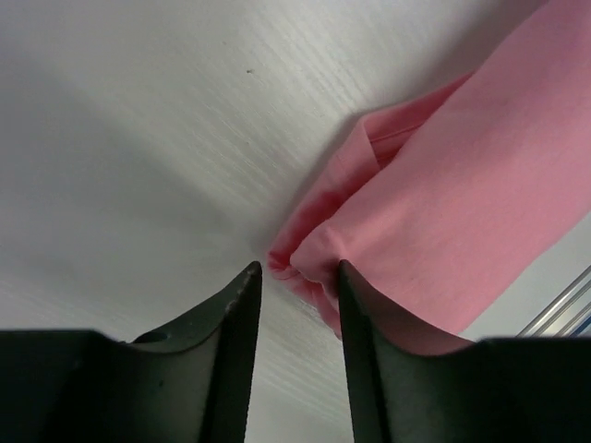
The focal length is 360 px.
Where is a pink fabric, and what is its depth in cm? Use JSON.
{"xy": [452, 185], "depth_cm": 14.2}
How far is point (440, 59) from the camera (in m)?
0.158
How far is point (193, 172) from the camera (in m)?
0.140
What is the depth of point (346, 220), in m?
0.147
